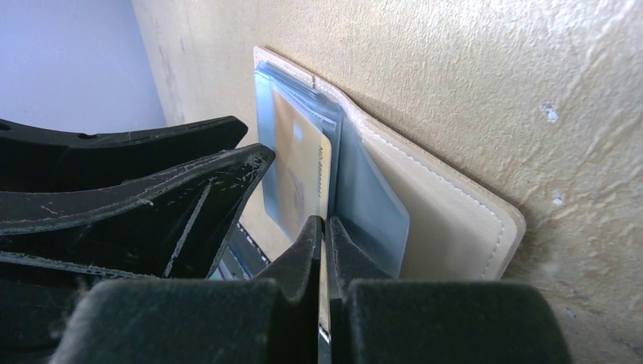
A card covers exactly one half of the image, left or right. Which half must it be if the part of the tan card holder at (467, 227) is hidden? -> right
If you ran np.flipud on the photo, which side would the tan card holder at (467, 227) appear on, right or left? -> right
